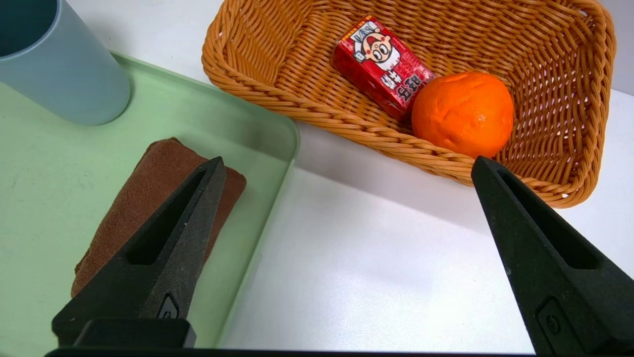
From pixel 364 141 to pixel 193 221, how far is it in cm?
15.3

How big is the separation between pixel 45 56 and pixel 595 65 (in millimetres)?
397

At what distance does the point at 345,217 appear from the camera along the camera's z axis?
0.958 ft

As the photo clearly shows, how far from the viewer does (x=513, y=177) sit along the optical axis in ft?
0.327

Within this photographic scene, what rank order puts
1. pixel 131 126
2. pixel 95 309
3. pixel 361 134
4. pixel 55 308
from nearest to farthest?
pixel 95 309 → pixel 361 134 → pixel 55 308 → pixel 131 126

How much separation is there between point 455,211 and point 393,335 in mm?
125

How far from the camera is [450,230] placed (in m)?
0.296

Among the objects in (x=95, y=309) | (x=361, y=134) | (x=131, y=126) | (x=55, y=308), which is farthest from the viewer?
(x=131, y=126)

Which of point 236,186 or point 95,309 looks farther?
point 236,186

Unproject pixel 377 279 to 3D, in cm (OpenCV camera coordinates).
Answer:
(5.0, 8.6, 27.8)

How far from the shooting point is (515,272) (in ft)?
0.292

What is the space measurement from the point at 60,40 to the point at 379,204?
0.268m

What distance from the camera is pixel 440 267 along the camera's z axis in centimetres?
28.6

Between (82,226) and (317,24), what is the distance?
0.290 meters

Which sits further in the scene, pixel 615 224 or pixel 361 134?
pixel 615 224

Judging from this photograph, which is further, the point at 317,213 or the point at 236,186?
the point at 317,213

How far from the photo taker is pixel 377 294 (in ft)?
0.901

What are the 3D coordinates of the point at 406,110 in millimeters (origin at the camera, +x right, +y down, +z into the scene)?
(78, -62, 287)

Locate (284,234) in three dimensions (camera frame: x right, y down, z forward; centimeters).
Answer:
(-3.1, 4.8, 28.4)

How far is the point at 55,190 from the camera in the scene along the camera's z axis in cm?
27.7

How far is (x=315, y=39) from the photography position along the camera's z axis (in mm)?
327

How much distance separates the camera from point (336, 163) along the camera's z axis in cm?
30.7

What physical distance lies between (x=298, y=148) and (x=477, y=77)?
0.511ft
